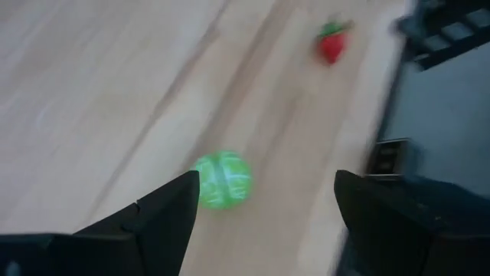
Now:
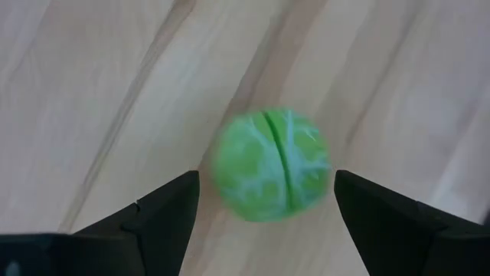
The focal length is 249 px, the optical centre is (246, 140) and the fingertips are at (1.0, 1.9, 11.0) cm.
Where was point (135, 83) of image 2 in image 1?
[139, 137]
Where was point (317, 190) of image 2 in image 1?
[240, 187]
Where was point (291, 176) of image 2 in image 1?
[225, 180]
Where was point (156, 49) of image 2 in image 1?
[153, 118]
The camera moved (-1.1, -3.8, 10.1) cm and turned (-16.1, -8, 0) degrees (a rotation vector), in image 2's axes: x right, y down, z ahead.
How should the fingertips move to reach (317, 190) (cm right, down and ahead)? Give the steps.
Match in image 1: (240, 187)
Lens distortion: small
Without the rotation = (240, 187) rotated by (16.1, 8, 0) degrees = (275, 116)
Shift in y = 116 - 190 = -74 px
Pixels from centre = 116 - 140 = -24 px
Depth = (focal length * move down - pixels from centre * move ahead) / shift = (249 * (-3.8) - (-24) * 10.1) / (-74) = (-946.2 - (-242.4)) / (-74) = -703.8 / (-74) = 9.5 cm
Right of the camera = (x - centre x) * depth / focal length = (317 - 246) * 9.5 / 249 = 2.7 cm
Down from the camera = (y - centre y) * depth / focal length = (190 - 140) * 9.5 / 249 = 1.9 cm
From the fingertips = (right, down, depth) - fingertips = (2.7, 1.9, 9.5) - (1.0, 1.9, 11.0) = (1.7, 0.0, -1.5) cm
Between the fingers? yes
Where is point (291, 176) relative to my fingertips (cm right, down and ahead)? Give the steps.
Match in image 1: (225, 180)
Lens distortion: small
Without the rotation = (225, 180) rotated by (16.1, 8, 0) degrees = (260, 109)
Shift in y = 109 - 176 = -67 px
Pixels from centre = 109 - 140 = -31 px
Depth = (focal length * move down - pixels from centre * move ahead) / shift = (249 * (-3.8) - (-31) * 10.1) / (-67) = (-946.2 - (-313.1)) / (-67) = -633.1 / (-67) = 9.4 cm
Right of the camera = (x - centre x) * depth / focal length = (291 - 246) * 9.4 / 249 = 1.7 cm
Down from the camera = (y - centre y) * depth / focal length = (176 - 140) * 9.4 / 249 = 1.4 cm
From the fingertips = (right, down, depth) - fingertips = (1.7, 1.4, 9.4) - (1.0, 1.9, 11.0) = (0.7, -0.5, -1.6) cm
Between the fingers? maybe
